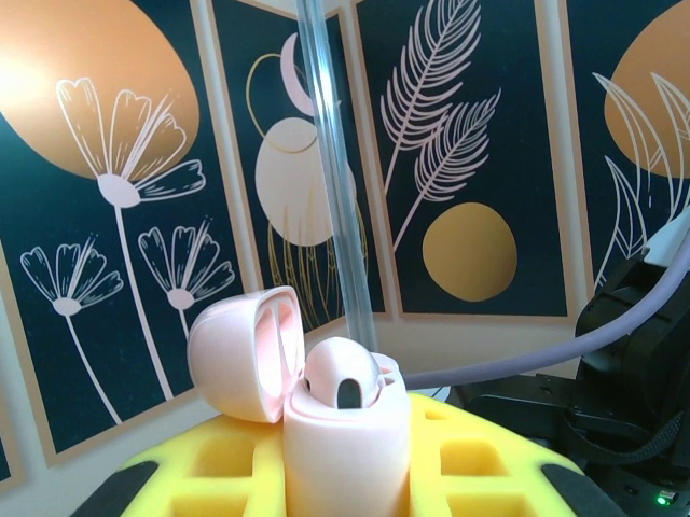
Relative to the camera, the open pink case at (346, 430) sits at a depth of 2.3 in.
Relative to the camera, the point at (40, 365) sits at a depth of 19.0 in.
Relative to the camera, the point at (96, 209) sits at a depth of 21.3 in.
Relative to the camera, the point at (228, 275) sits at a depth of 27.3 in.
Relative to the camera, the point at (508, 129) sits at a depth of 27.1 in.
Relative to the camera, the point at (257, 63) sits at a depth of 30.1 in.
